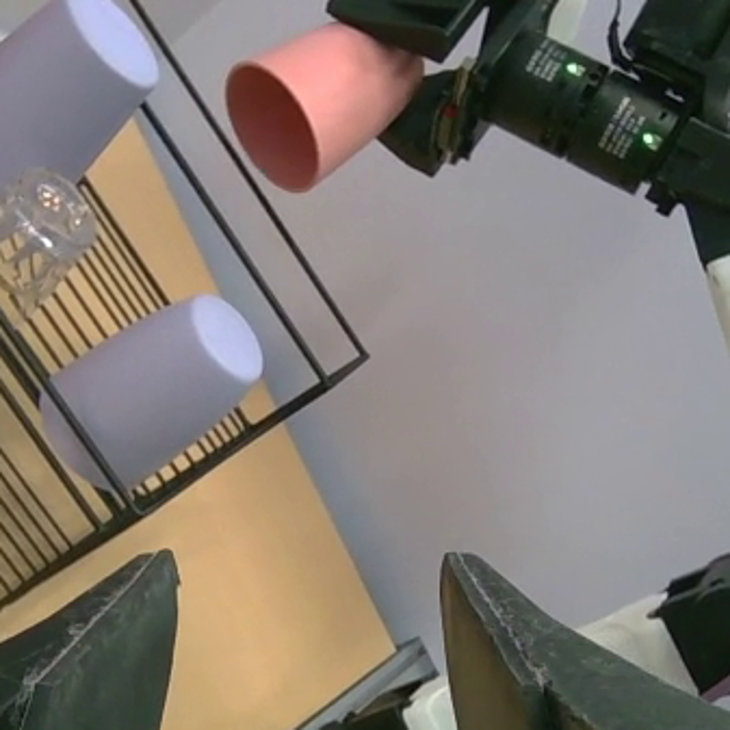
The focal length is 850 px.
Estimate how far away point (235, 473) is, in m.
0.825
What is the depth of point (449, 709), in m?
0.586
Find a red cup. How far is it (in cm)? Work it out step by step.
Pixel: (319, 96)
Edge pixels: (245, 149), (380, 44)
Span in pixels = √((380 - 245)² + (149 - 44)²) = 171 px
Actual span ≈ 9.6 cm
Distance from the camera = focal length · actual span / span in pixels = 850 · 9.6 / 171 = 47.7 cm
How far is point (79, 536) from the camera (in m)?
0.624
